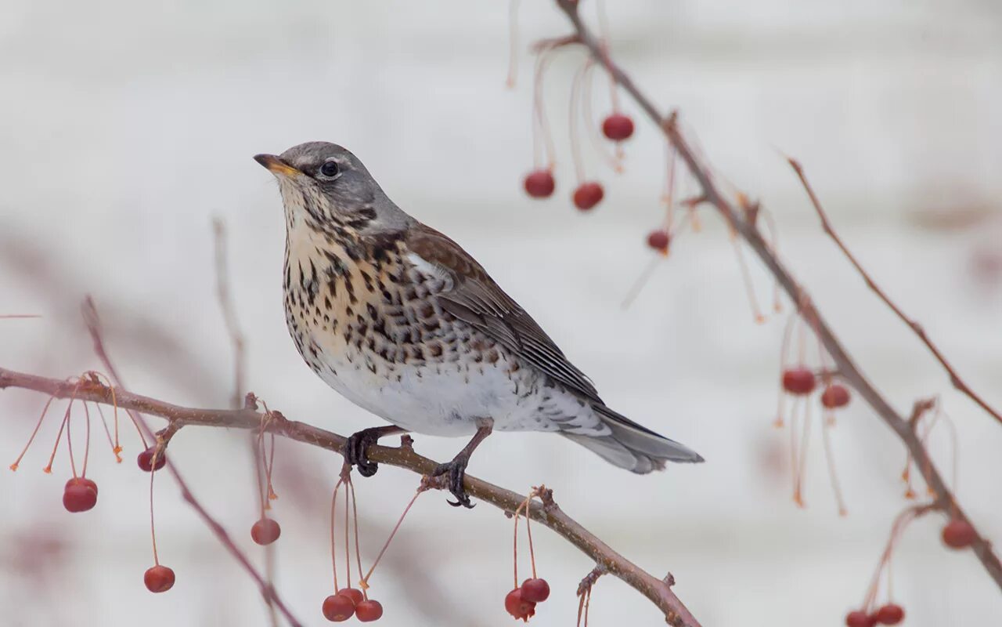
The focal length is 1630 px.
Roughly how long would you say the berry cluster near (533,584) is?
Roughly 0.049 metres

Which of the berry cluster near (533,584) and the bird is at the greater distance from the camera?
The bird

